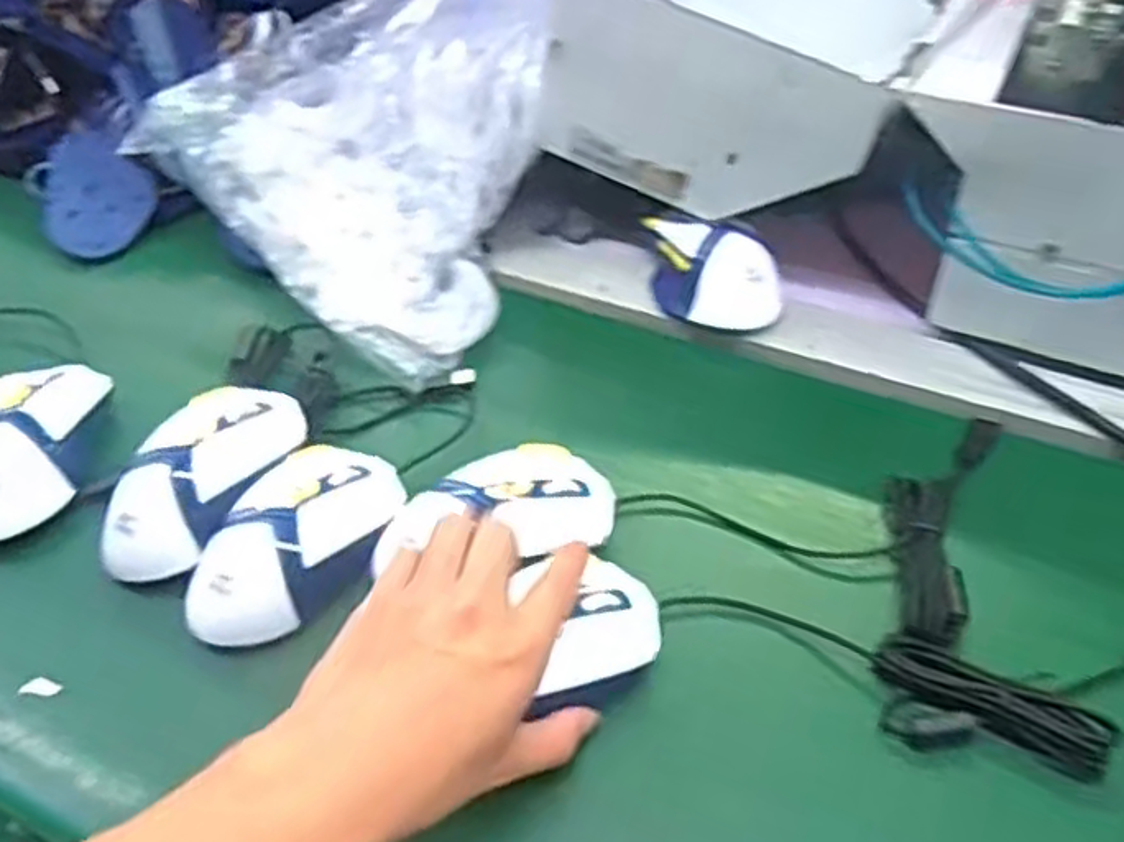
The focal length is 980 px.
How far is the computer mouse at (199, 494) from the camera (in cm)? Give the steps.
Edge pixels: (274, 390), (110, 576)
Real size ≈ 12.9 cm
Size in pixels = √((274 − 110)² + (576 − 390)²) = 248 px
Distance = focal length × real size / size in pixels = 980 × 12.9 / 248 = 51.0 cm
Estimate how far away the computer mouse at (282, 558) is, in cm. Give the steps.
Edge pixels: (360, 452), (220, 647)
Real size ≈ 11.9 cm
Size in pixels = √((360 − 220)² + (647 − 452)²) = 240 px
Distance = focal length × real size / size in pixels = 980 × 11.9 / 240 = 48.6 cm
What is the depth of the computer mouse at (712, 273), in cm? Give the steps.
Edge pixels: (651, 278), (780, 279)
Real size ≈ 8.1 cm
Size in pixels = √((780 − 651)² + (279 − 278)²) = 129 px
Distance = focal length × real size / size in pixels = 980 × 8.1 / 129 = 61.5 cm
